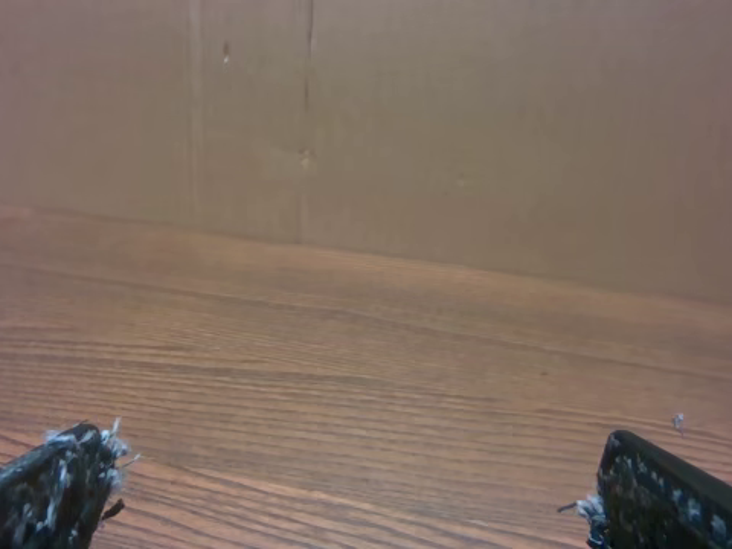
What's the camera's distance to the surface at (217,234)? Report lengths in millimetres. About 659 millimetres.
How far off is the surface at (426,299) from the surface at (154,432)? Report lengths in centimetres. ~30.5 centimetres
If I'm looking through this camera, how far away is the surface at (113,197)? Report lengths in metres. 0.667 metres or so.
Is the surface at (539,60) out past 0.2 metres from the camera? yes
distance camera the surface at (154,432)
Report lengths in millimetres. 337 millimetres or so.
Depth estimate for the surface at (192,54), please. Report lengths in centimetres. 57.8 centimetres from the camera.
